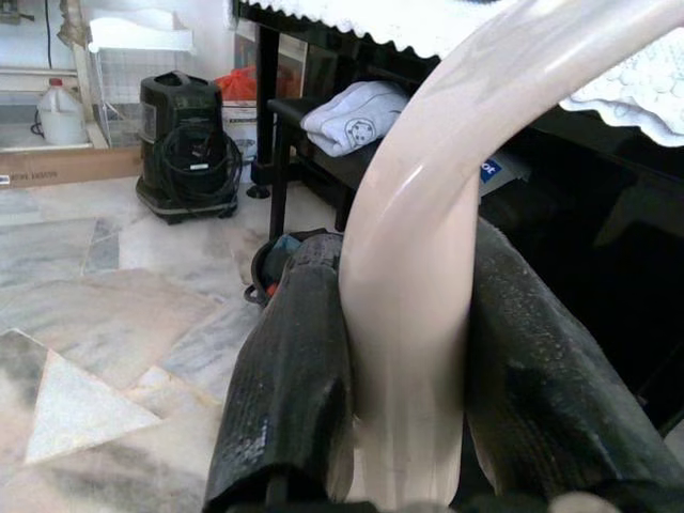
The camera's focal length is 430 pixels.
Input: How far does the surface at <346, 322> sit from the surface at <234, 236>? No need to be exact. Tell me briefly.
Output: Best guess: 134 centimetres.
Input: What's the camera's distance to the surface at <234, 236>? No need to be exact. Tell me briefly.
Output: Depth: 136 centimetres.
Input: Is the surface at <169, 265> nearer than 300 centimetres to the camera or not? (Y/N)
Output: Y.
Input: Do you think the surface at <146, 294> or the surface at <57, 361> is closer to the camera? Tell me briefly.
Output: Going with the surface at <57, 361>.
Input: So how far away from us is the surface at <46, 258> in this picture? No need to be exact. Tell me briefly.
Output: 115 centimetres or so.
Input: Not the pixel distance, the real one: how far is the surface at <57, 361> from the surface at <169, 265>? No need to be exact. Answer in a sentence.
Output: It comes to 38 centimetres.
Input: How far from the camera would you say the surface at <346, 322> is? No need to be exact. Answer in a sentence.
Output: Its depth is about 7 centimetres.
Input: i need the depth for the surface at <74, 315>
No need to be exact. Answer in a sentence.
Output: I'd estimate 100 centimetres.
